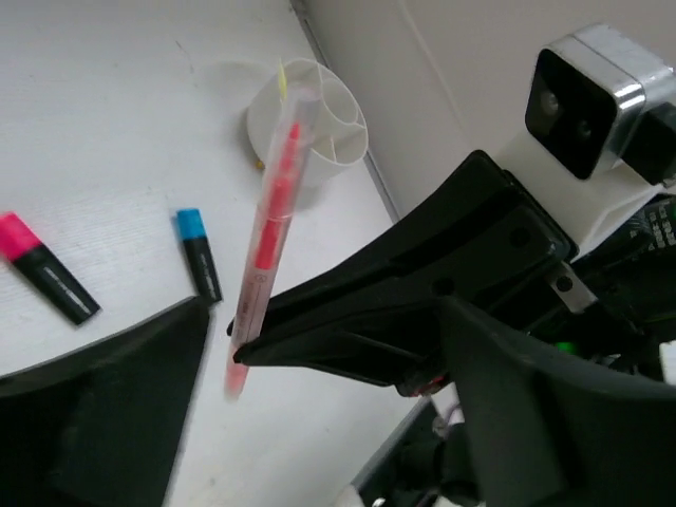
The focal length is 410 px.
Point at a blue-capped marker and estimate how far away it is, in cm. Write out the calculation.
Location: (191, 226)
Opposite edges: (186, 209), (211, 302)
Size in pixels = √((211 − 186)² + (302 − 209)²) = 96 px
Actual size ≈ 10.2 cm
Depth = focal length × actual size ÷ size in pixels = 410 × 10.2 ÷ 96 = 43.6 cm
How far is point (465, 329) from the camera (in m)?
0.123
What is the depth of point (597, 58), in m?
0.139
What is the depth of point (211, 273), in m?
0.440
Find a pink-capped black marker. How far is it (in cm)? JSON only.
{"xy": [22, 247], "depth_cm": 32.8}
